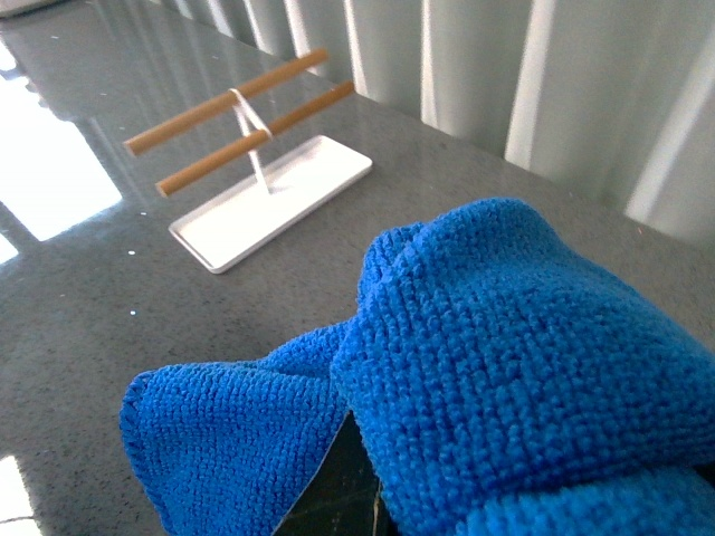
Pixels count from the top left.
Question: What's the as-the-crow-flies distance from the surface at [511, 73] to the surface at [402, 233] in centimetres?
Answer: 55.1

Question: the surface at [402, 233] or the surface at [708, 230] nearer to camera
Answer: surface at [402, 233]

Question: The surface at [178, 298] or the surface at [261, 430]: which one is farther away from the camera?
Answer: surface at [178, 298]

